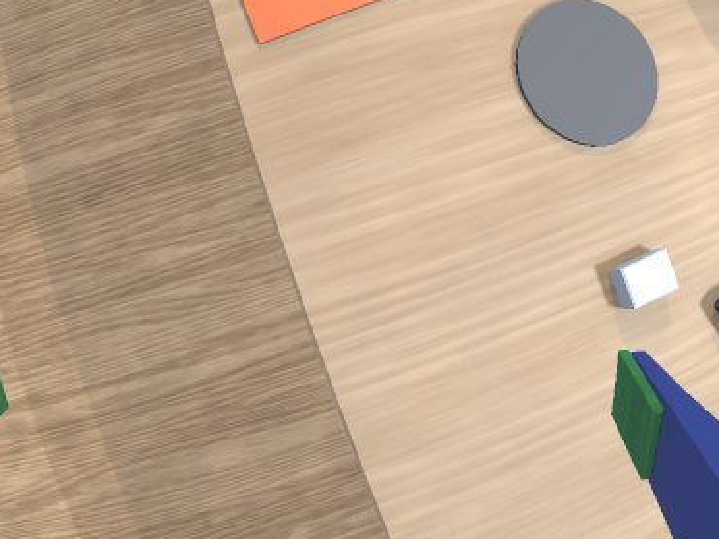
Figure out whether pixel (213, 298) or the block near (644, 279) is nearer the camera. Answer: That would be the block near (644, 279).
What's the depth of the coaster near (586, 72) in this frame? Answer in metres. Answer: Estimated at 0.353 m.
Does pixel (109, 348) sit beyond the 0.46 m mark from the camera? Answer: Yes.
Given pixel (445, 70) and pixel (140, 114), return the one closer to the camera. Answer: Pixel (445, 70) is closer to the camera.
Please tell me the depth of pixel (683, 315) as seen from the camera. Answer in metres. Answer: The camera is 0.356 m from pixel (683, 315).
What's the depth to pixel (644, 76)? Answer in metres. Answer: The depth is 0.355 m.
